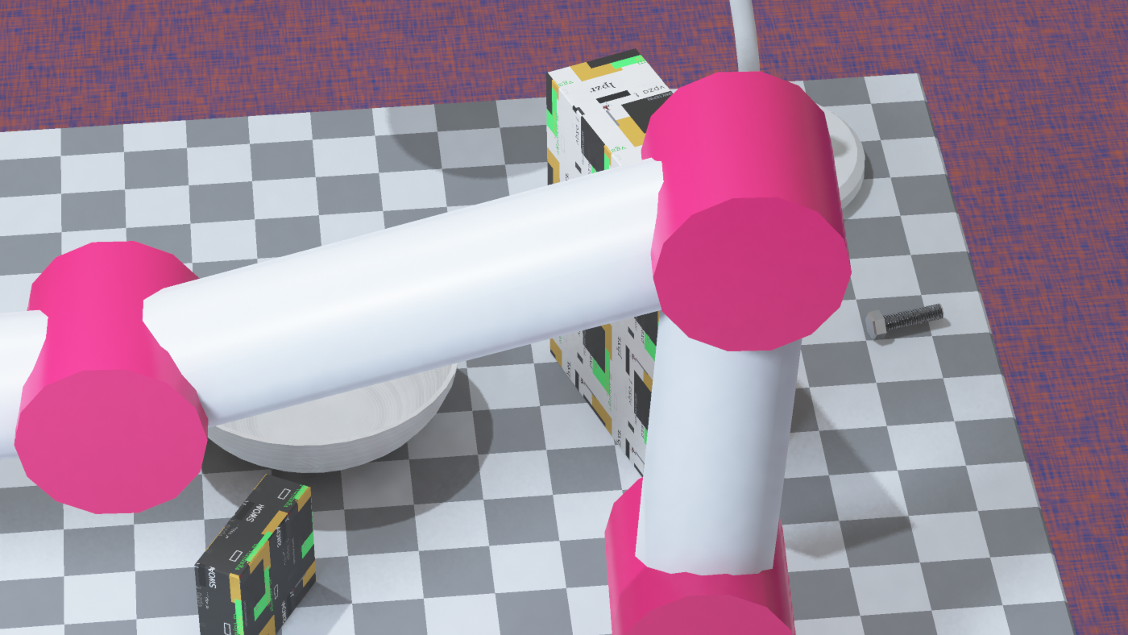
<question>The bolt seen at (x=900, y=319) and the box seen at (x=259, y=562): distance?</question>
<answer>0.47 m.</answer>
<question>What's the length of the vector from the surface at (x=796, y=418) to the surface at (x=483, y=65)?</question>
<answer>1.71 m.</answer>
<question>Let me know the depth of the surface at (x=662, y=482).</question>
<answer>2.17 m.</answer>
